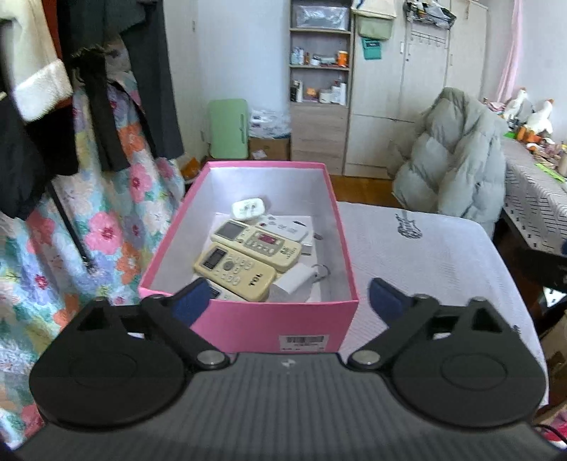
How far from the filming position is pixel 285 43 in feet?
6.139

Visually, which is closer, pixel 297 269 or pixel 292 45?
pixel 297 269

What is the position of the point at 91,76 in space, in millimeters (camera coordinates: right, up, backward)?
(-693, 510, -642)

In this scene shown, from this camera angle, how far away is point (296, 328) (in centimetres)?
23.5

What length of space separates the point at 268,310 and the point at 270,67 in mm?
2287

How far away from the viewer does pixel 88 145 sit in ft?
2.071

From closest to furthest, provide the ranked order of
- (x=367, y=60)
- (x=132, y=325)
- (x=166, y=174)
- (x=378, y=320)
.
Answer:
(x=132, y=325) → (x=378, y=320) → (x=166, y=174) → (x=367, y=60)

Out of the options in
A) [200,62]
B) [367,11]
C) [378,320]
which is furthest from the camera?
[200,62]

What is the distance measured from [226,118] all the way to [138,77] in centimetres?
167.3

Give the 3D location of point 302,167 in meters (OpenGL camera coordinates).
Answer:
(0.028, 0.088, -0.444)

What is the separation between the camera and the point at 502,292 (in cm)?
33.3

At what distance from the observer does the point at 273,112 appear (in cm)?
217.2

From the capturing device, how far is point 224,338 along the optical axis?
9.78 inches

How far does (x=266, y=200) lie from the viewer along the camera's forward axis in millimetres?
483

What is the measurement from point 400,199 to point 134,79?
1281 mm

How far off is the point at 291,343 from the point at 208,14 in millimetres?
2561

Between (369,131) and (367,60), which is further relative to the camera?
(369,131)

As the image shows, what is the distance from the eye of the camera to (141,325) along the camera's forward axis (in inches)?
3.25

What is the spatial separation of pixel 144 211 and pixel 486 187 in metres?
1.397

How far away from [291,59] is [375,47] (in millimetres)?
659

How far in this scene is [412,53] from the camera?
5.039 ft

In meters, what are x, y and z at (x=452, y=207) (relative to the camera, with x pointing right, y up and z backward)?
(0.609, 0.045, -0.830)

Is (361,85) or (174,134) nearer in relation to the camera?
(174,134)
